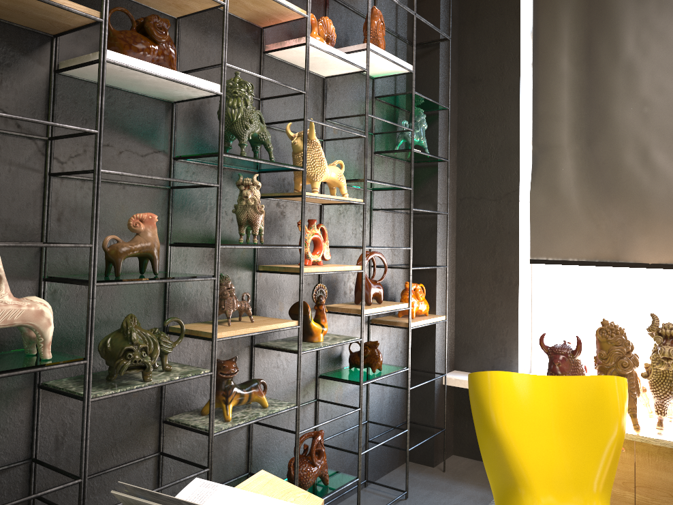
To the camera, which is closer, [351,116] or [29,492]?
[29,492]

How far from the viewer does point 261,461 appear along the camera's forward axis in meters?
2.84

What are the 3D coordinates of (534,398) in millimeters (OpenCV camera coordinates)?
(820, 601, 2547)

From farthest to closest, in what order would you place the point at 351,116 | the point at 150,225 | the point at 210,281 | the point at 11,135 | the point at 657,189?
the point at 657,189 → the point at 351,116 → the point at 210,281 → the point at 150,225 → the point at 11,135

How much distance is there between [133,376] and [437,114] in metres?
2.62

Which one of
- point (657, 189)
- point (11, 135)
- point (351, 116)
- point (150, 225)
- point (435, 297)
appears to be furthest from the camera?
point (435, 297)

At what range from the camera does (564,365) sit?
10.1 feet

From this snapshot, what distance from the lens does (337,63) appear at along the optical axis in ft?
9.44

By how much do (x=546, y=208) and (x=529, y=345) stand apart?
0.94 meters

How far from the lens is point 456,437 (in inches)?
163

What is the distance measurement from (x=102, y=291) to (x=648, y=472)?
260 cm

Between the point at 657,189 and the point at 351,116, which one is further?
the point at 657,189

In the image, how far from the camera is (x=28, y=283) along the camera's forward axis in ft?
6.22

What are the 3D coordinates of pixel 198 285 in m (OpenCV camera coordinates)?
(-0.56, 0.13, 2.48)

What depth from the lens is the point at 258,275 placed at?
277cm

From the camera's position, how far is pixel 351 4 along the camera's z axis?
10.9ft

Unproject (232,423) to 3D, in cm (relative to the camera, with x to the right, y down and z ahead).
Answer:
(-39, 64, 231)

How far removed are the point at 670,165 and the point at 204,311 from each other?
2689mm

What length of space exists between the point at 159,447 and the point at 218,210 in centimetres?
93

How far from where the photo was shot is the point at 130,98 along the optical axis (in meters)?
2.16

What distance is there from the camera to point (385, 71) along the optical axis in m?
3.40

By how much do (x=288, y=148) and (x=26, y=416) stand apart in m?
1.60

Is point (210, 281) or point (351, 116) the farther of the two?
point (351, 116)
